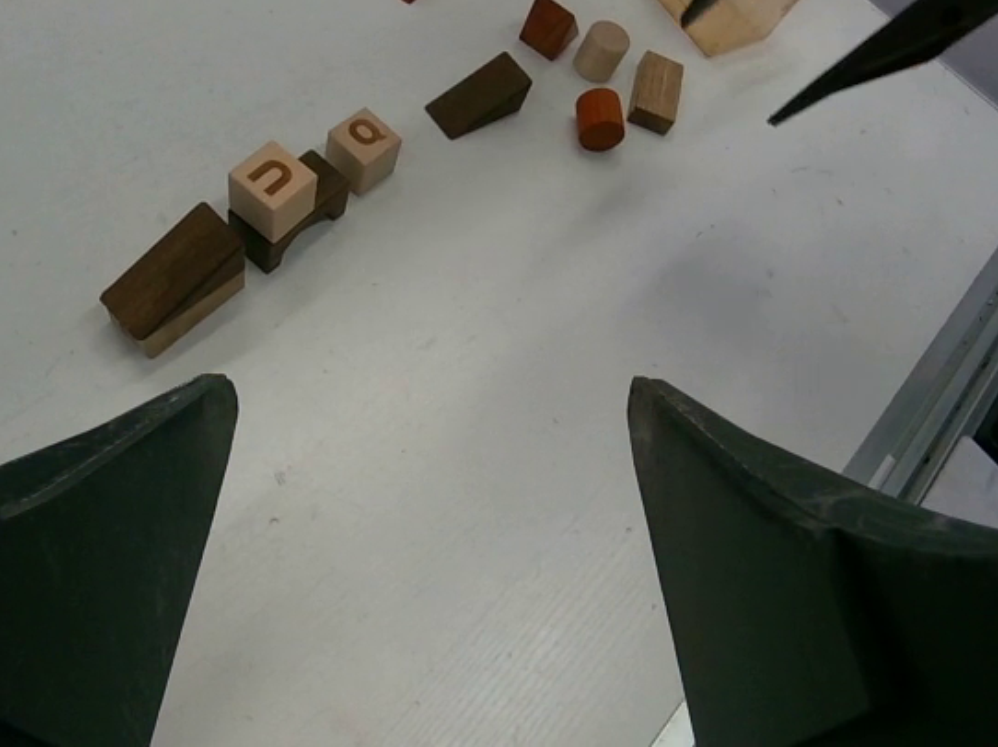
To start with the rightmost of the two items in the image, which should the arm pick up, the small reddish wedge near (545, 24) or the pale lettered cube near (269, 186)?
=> the small reddish wedge
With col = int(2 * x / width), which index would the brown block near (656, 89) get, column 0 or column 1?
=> column 1
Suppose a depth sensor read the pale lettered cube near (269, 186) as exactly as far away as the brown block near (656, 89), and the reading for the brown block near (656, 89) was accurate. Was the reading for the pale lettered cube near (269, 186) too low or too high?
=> too high
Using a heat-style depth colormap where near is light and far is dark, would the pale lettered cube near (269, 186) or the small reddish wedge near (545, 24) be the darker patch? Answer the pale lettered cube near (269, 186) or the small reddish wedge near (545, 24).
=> the small reddish wedge
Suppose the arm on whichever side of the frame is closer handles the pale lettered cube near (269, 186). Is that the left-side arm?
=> yes
